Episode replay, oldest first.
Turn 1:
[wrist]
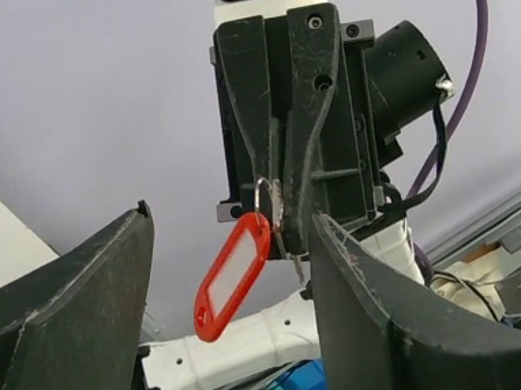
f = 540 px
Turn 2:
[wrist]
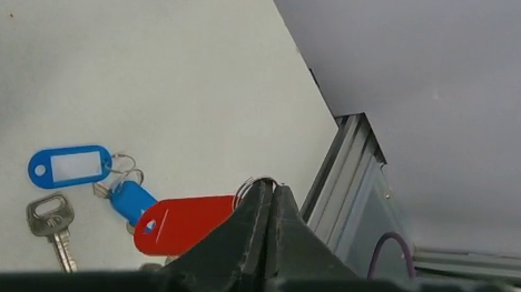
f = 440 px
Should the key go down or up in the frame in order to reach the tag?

up

